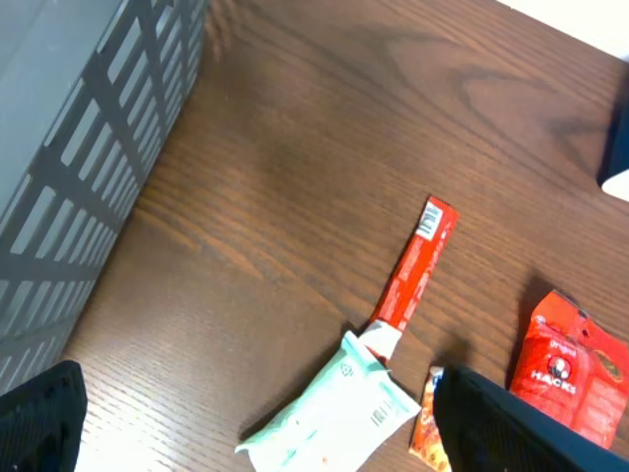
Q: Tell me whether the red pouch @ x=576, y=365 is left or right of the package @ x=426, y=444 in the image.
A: Right.
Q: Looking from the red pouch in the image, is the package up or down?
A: Down.
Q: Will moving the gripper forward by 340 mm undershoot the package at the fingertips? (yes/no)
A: No.
